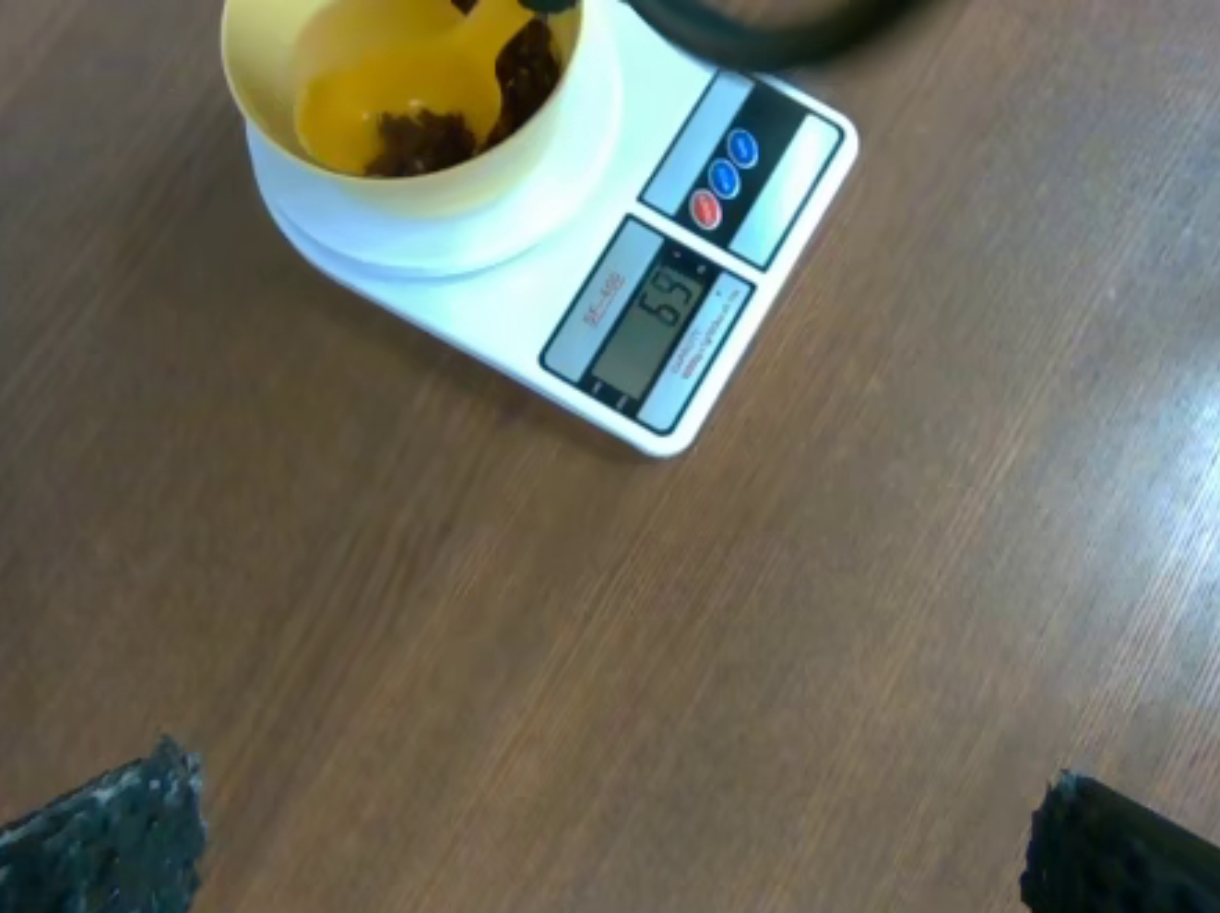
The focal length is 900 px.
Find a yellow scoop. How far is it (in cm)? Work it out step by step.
Position in the image: (427, 73)
Edges: (302, 87), (496, 87)
Size in pixels = 496 - 302 = 194 px
Physical size ≈ 6.8 cm
Depth = focal length * physical size / size in pixels = 900 * 6.8 / 194 = 31.5 cm
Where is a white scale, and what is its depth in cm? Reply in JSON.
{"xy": [601, 286], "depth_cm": 33.1}
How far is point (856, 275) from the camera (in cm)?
35.0
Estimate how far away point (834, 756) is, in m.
0.313
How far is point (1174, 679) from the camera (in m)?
0.312
